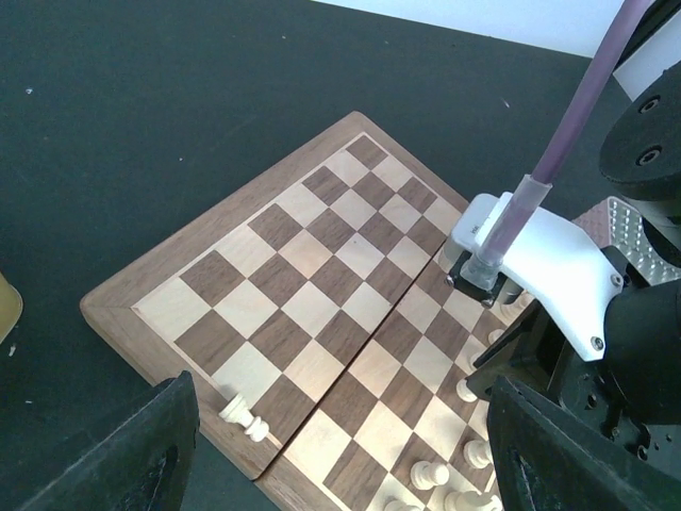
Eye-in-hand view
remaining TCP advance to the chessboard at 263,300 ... 0.16 metres
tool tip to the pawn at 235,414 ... 0.16 metres
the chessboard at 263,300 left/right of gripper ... left
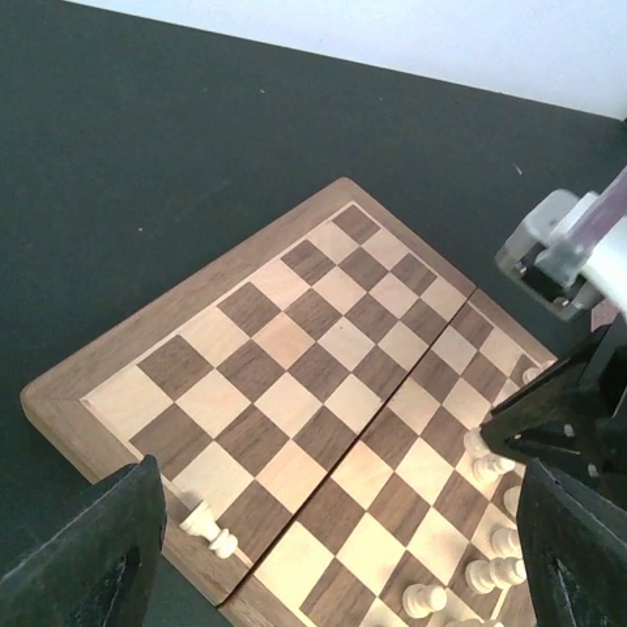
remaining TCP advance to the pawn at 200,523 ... 0.10 metres
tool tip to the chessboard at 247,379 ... 0.21 metres
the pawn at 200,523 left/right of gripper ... left
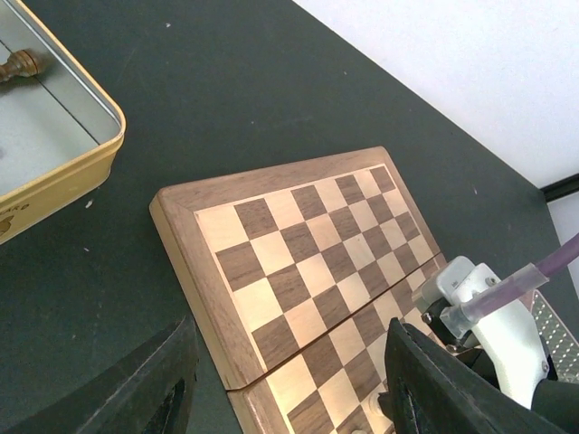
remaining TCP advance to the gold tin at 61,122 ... 0.17 metres
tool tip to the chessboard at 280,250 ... 0.19 metres
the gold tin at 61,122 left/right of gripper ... left
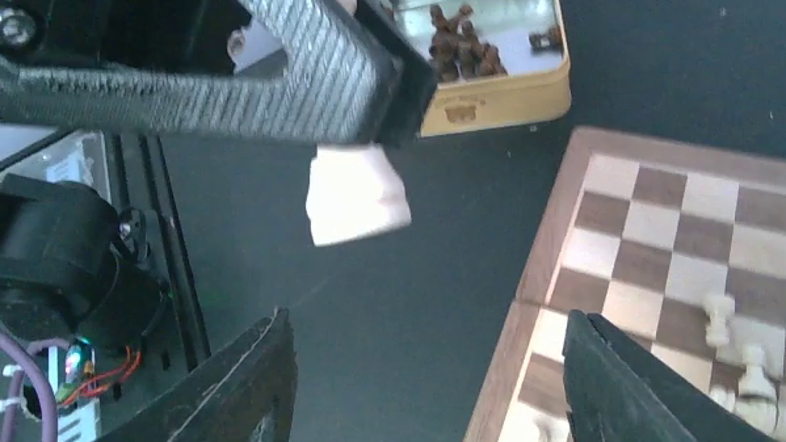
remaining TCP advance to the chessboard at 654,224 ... 0.21 metres
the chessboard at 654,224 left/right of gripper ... right
